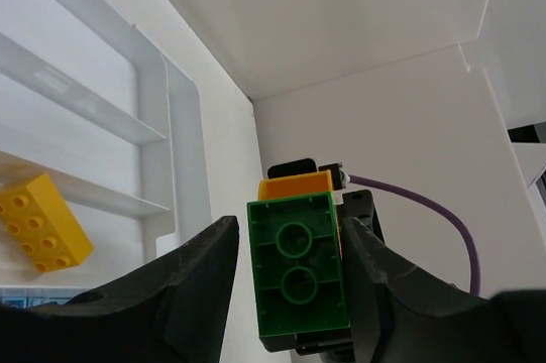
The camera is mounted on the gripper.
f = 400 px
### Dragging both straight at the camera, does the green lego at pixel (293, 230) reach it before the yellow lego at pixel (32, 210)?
yes

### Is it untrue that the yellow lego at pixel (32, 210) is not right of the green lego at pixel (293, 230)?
no

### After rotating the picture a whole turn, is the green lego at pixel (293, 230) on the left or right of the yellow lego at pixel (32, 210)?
right

